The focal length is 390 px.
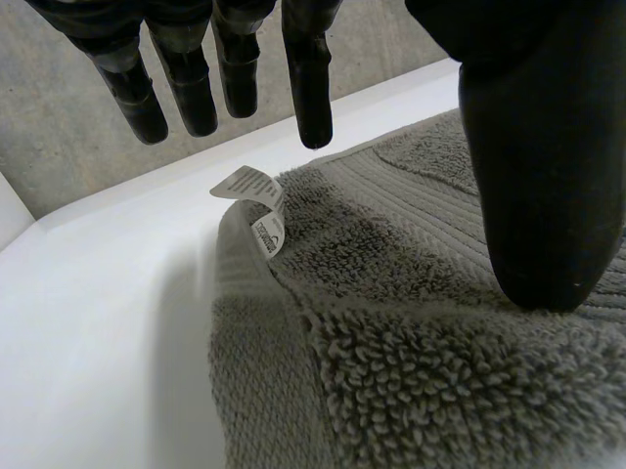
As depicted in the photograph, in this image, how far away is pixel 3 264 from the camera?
0.374 metres

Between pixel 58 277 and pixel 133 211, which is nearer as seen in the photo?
pixel 58 277

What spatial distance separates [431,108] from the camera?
379mm

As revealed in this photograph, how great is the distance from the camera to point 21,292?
288 millimetres

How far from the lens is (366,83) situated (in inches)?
23.46

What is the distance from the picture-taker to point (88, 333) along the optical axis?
20.6cm

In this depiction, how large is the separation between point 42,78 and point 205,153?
217 mm

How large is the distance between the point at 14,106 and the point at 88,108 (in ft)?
0.276

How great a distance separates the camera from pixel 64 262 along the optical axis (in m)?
0.317

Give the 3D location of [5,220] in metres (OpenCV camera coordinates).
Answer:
(-0.369, -0.021, 0.455)

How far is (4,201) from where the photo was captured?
18.50 inches

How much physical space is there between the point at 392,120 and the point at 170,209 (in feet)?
0.770

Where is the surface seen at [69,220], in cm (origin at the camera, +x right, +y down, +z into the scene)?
(-28.3, -2.0, 44.2)

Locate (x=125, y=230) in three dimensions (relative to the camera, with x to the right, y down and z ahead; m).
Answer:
(-0.167, -0.007, 0.340)

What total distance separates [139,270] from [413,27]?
548 mm

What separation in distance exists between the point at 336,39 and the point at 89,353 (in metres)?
0.530

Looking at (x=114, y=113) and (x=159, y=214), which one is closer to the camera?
(x=159, y=214)

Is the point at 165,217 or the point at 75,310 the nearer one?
the point at 75,310

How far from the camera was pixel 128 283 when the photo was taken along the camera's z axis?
24.5 cm

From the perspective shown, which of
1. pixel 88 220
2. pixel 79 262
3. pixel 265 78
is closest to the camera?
pixel 79 262

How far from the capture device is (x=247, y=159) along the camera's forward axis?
439 millimetres

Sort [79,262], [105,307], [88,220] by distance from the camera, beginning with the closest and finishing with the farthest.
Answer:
[105,307] → [79,262] → [88,220]

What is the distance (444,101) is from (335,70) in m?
0.239
